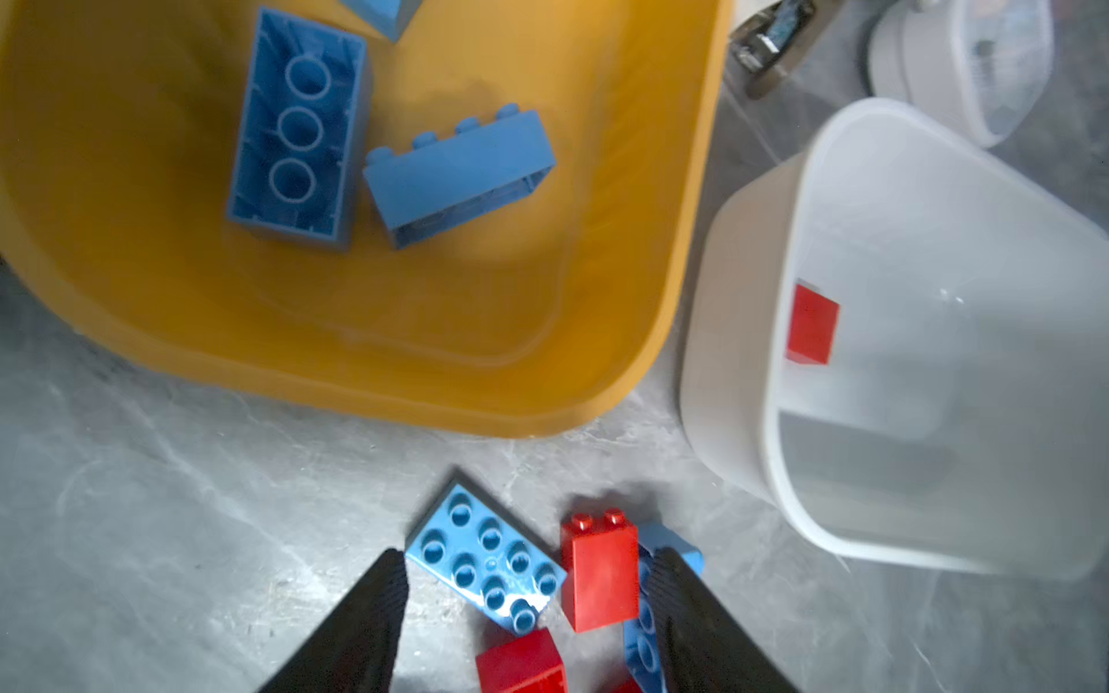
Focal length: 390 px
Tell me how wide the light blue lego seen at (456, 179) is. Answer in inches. 1.3 inches.
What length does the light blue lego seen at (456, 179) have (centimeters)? 6.4 centimeters.
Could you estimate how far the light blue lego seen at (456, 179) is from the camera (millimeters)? 134 millimeters.
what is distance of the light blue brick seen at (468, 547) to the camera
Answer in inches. 6.2 inches.
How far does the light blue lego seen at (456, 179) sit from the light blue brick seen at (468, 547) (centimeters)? 13.3 centimeters.
